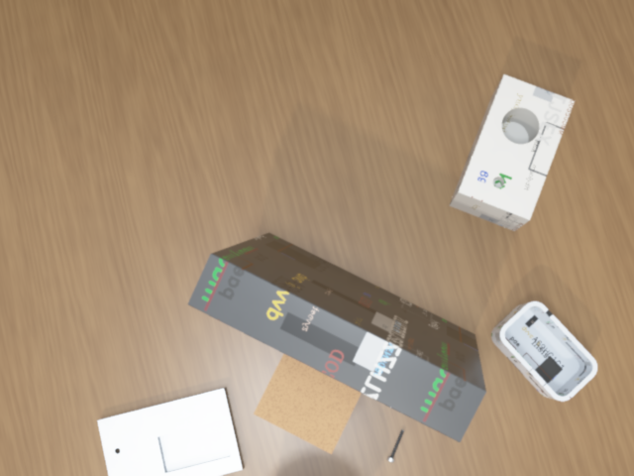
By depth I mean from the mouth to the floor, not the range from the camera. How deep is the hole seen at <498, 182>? 1 cm
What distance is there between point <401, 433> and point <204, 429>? 15 cm
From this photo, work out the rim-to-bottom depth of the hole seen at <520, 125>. 4 cm
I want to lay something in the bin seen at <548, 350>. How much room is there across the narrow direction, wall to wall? 3 cm
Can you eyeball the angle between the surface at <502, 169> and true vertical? 90 deg
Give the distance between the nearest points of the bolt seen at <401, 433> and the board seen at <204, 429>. 11 cm
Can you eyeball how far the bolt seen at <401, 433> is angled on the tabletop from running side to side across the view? 66 deg
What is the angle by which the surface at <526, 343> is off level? 0 deg
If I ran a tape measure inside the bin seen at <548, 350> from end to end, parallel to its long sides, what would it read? 6 cm
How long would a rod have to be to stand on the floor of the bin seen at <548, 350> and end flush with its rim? 3 cm
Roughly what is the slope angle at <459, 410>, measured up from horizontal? 14 deg
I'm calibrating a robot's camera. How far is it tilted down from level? 82 deg
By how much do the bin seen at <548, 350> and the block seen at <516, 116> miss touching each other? 6 cm
